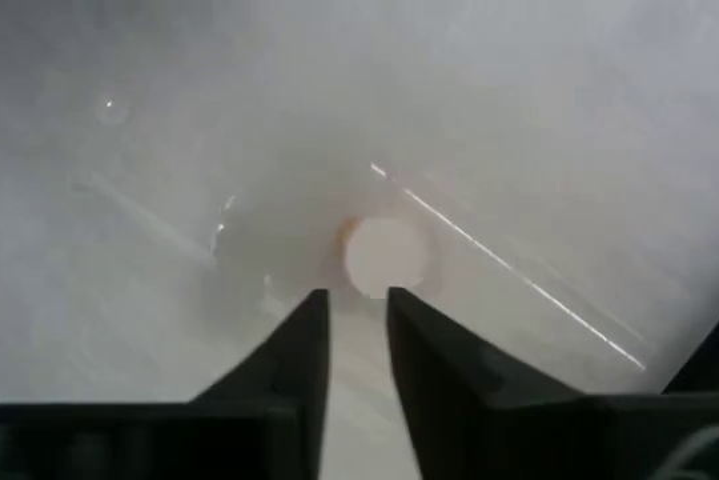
Depth aside, aligning with the amber-orange bottle at [388, 258] needs a move of one centimetre to the right and zero centimetres up.
The forward distance from the fingertips along the tool axis to the amber-orange bottle at [388, 258] is three centimetres.
